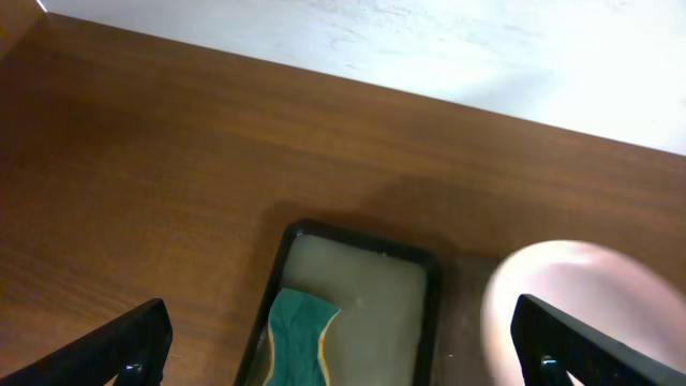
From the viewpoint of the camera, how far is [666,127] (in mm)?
522

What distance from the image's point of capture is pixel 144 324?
0.08 m

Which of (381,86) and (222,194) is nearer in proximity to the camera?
(222,194)

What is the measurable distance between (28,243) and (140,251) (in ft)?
0.42

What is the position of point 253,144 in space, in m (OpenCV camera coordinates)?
(-0.129, -0.071, 0.498)

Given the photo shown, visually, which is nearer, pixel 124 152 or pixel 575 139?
pixel 124 152

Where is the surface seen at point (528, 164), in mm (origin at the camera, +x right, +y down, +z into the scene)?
(283, -45, 529)

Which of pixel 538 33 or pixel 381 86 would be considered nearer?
pixel 538 33

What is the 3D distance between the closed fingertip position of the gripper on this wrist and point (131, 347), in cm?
5.0

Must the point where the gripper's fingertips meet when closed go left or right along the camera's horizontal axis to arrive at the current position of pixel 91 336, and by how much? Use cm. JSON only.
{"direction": "left", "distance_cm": 5.2}

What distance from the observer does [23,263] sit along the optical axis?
39.4 centimetres

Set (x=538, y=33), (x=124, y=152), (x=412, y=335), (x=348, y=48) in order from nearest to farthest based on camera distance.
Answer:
(x=412, y=335) < (x=538, y=33) < (x=124, y=152) < (x=348, y=48)

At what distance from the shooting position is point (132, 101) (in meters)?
0.51

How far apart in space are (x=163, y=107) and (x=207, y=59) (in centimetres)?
11.4

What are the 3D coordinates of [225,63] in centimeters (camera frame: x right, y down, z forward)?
(-19.3, -21.1, 56.4)

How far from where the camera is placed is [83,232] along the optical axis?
417 mm

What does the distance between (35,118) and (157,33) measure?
222mm

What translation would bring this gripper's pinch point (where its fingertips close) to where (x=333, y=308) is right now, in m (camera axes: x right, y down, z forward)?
(-0.010, 0.089, 0.277)

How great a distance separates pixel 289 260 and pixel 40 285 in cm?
27.8

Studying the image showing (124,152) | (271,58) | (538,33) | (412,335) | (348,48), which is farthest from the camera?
(271,58)

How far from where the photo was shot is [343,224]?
0.46m

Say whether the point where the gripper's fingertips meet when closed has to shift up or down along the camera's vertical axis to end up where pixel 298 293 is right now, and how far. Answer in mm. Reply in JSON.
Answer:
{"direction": "down", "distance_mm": 74}

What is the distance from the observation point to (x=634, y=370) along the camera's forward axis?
6.1 cm

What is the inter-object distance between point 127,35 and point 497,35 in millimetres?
577

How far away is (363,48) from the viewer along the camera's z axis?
0.52m

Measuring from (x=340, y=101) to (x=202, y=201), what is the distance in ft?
0.84

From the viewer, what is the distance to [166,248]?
1.372ft
